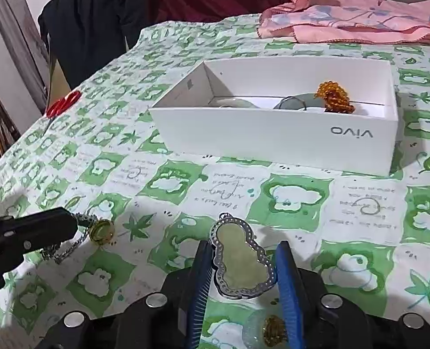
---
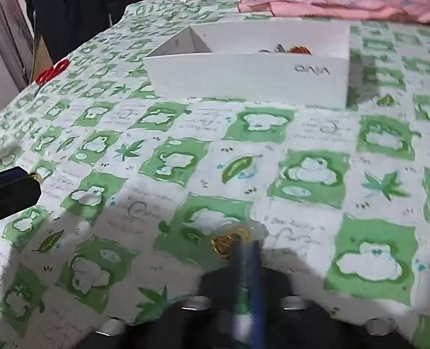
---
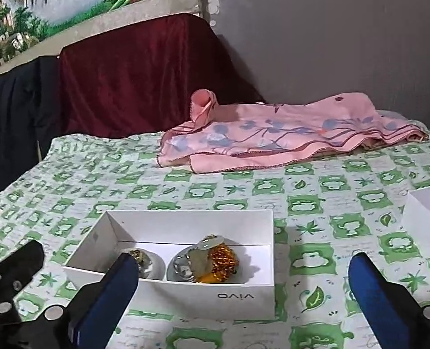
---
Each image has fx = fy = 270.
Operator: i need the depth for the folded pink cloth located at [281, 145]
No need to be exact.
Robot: The camera is 46 centimeters from the folded pink cloth located at [281, 145].
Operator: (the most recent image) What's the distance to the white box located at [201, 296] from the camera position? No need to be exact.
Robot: 19 centimeters.
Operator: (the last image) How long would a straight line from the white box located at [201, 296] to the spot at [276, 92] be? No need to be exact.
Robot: It comes to 70 centimeters.
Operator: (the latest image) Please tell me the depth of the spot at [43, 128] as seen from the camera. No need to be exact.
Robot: Maybe 82 centimeters.
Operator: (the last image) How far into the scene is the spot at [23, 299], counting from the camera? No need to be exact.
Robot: I'd say 22 centimeters.
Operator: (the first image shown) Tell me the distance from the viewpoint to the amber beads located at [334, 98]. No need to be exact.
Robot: Roughly 19 centimeters from the viewpoint.
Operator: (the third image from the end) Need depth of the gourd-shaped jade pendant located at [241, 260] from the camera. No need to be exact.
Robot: About 12 centimeters.
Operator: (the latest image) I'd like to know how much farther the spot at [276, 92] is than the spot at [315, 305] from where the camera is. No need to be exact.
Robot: The spot at [276, 92] is farther by 58 centimeters.
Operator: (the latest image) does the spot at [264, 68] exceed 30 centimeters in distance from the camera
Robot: yes
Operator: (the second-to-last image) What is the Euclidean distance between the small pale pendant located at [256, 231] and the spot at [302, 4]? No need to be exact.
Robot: Somewhere around 40 centimeters.
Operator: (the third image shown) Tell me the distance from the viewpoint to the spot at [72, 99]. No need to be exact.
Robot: Roughly 68 centimeters from the viewpoint.
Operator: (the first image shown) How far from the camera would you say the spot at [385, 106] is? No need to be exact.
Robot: 20 centimeters, roughly.
